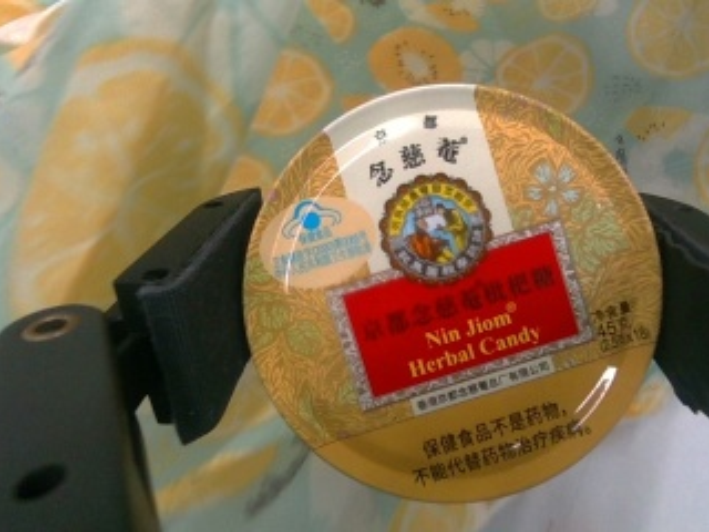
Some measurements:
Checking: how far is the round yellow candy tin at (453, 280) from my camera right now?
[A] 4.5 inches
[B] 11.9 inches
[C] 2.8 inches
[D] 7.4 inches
C
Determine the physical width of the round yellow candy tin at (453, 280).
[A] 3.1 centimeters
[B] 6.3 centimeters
B
